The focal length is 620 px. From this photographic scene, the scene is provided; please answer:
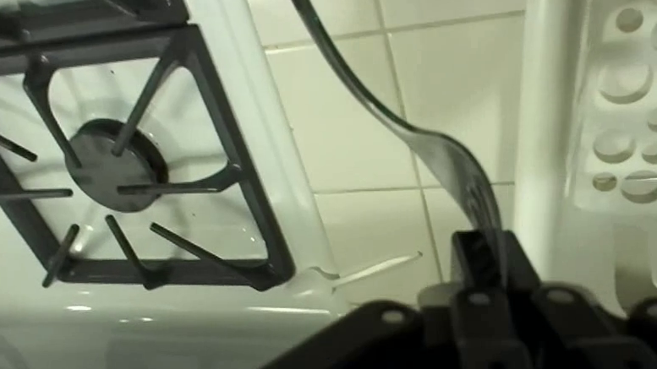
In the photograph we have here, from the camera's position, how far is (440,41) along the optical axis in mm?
362

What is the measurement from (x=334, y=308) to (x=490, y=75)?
258 millimetres

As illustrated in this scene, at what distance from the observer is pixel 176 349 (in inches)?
25.08

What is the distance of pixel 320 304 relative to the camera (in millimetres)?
534

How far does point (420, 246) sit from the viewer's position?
0.456m

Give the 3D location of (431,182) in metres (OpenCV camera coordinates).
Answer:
(0.071, -0.001, 0.420)

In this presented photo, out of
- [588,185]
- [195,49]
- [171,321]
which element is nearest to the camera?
[588,185]

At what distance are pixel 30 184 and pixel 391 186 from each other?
0.347m

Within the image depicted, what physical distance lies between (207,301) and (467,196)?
0.460 m

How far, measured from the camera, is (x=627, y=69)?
32.3 centimetres

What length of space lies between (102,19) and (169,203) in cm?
16.8

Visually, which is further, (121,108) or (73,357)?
(73,357)

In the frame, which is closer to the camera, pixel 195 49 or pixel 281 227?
pixel 195 49

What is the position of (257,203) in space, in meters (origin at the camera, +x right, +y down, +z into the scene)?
(-0.055, 0.015, 0.489)

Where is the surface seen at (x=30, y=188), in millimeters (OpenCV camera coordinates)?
(-268, 4, 586)

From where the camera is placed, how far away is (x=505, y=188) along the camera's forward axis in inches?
15.86

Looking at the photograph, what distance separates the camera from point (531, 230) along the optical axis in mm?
281

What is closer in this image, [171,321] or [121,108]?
[121,108]

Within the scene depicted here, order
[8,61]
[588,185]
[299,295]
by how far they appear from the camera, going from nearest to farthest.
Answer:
[588,185]
[8,61]
[299,295]

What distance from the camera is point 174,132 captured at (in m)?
0.503

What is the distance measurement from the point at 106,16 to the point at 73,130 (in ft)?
0.464

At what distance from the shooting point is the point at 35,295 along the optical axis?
2.196 feet

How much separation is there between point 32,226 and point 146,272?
126mm
